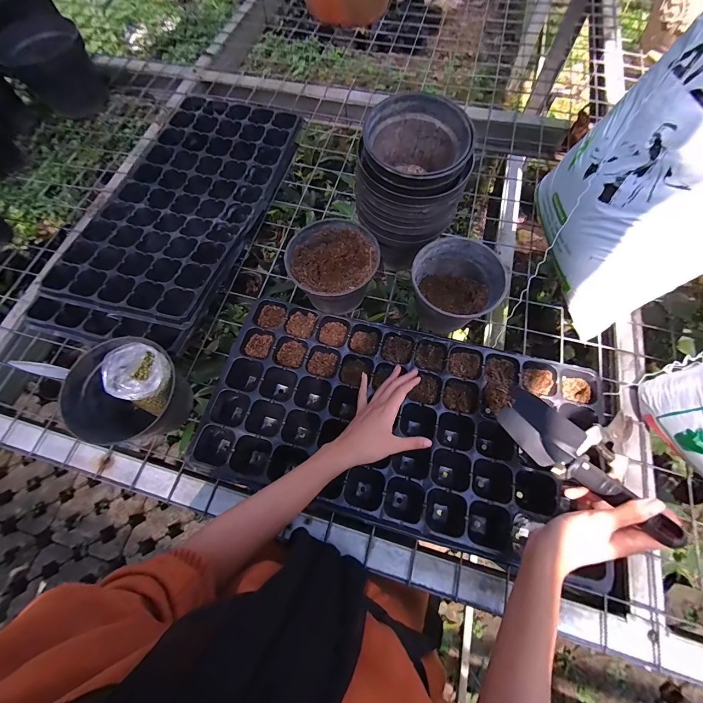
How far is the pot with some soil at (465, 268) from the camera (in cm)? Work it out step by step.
Edges: (447, 236), (447, 334)
Actual size ≈ 14.6 cm
Apparent size = 334 - 236 = 98 px
Focal length ≈ 320 px
Depth = focal length · actual size / apparent size = 320 · 14.6 / 98 = 47.7 cm
